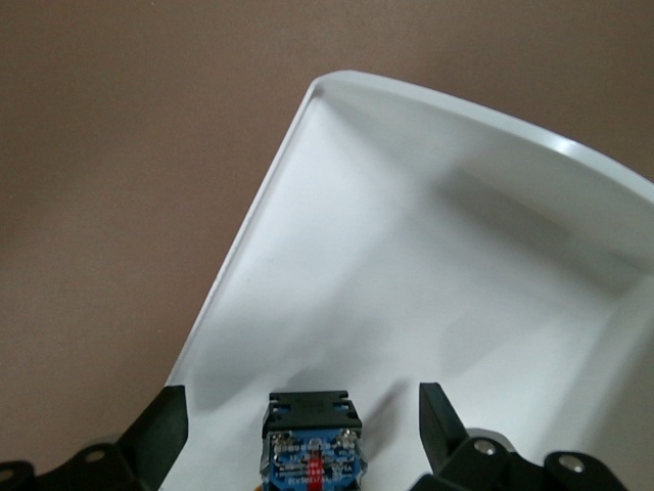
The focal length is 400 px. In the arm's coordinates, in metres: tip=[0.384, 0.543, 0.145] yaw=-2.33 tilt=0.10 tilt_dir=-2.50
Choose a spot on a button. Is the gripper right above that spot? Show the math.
Button: at (313, 439)
Where the gripper would land: (303, 391)
Error right in the image: about 0.002 m
Error up in the image: about -0.002 m
Image right, in the arm's axes = (cos(yaw), sin(yaw)) = (cos(-2.33), sin(-2.33)) = (-0.688, -0.725)
Image up, in the arm's axes = (-sin(yaw), cos(yaw)) = (0.725, -0.688)
Move = error right * image right + error up * image up = 0.002 * (-0.688, -0.725) + (-0.002) * (0.725, -0.688) = (-0.003, 0.000) m
Goal = tip + move = (0.384, 0.543) + (-0.003, 0.000) = (0.381, 0.543) m
Distance to move = sqrt((-0.003)^2 + 0.000^2) = 0.003 m
Lined up (within 0.02 m)? 0.003 < 0.02, so yes
